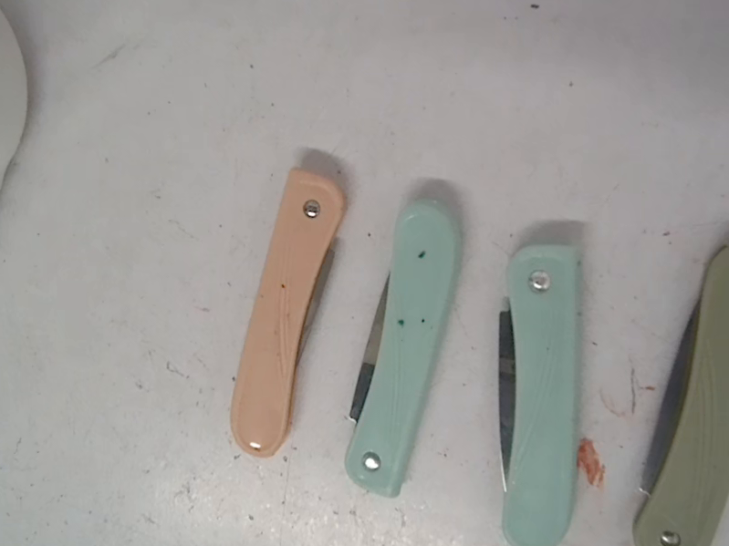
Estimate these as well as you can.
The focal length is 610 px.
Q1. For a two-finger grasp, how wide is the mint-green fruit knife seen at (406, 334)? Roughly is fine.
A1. Around 24 mm.

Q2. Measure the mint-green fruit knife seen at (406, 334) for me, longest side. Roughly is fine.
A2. Around 96 mm.

